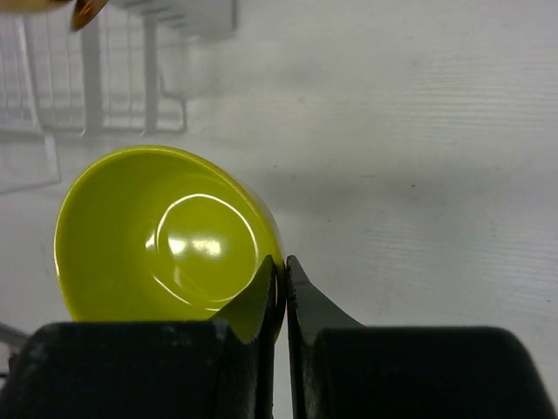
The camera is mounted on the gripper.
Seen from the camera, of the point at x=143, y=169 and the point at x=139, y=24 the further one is the point at x=139, y=24.
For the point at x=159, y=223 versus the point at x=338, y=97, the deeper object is the point at x=338, y=97.
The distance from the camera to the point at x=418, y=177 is 25.5 centimetres.
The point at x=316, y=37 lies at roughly 26.6 centimetres from the camera.
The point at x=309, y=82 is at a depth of 27.5 centimetres.
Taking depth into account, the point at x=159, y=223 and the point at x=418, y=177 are 18.3 centimetres apart.
